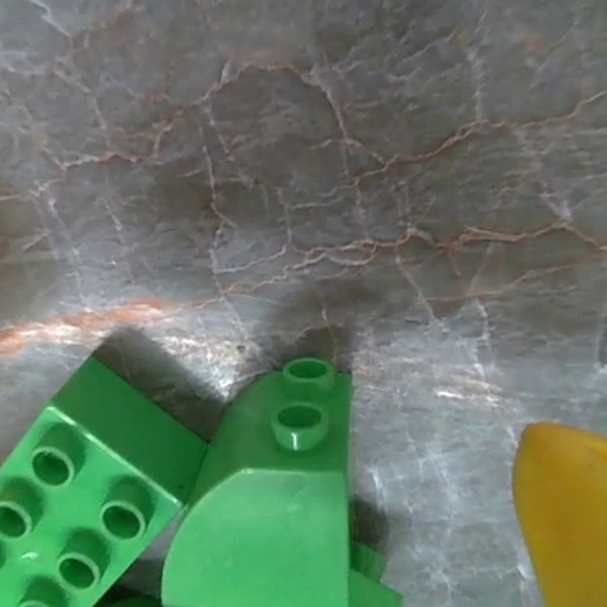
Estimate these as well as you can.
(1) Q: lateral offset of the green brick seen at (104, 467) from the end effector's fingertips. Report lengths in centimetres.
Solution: left: 2.8 centimetres
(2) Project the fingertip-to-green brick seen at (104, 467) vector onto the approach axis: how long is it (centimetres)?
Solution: 1.6 centimetres
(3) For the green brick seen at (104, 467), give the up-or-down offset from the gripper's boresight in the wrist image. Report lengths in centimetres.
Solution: down: 2.1 centimetres
